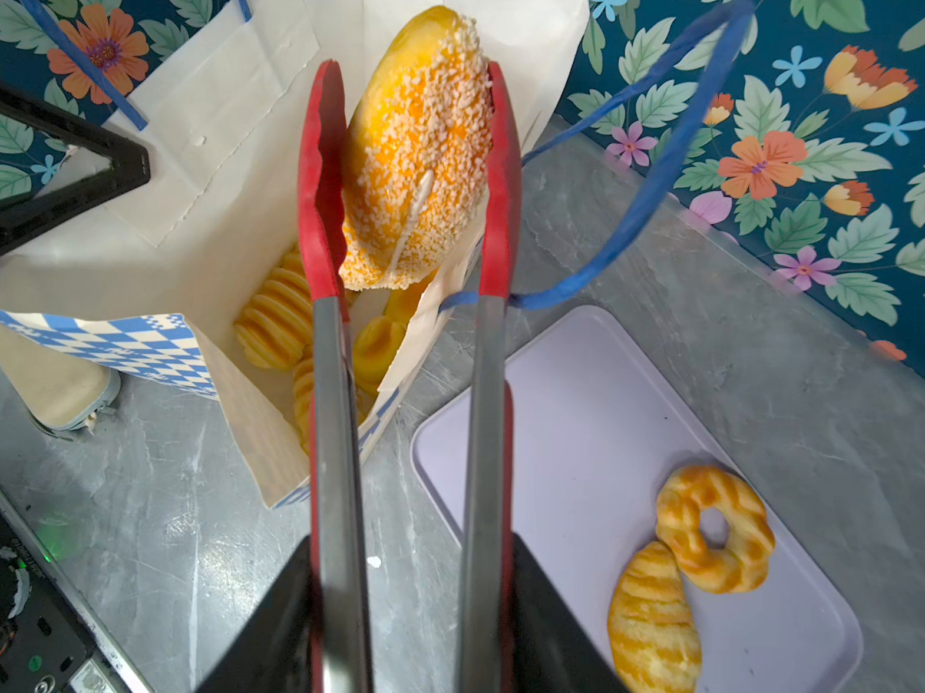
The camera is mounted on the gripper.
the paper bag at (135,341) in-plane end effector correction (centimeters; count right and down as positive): (-10.9, -1.1)
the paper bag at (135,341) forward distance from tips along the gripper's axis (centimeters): 8.0
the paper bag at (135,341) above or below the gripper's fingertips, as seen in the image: above
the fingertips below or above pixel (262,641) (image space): above
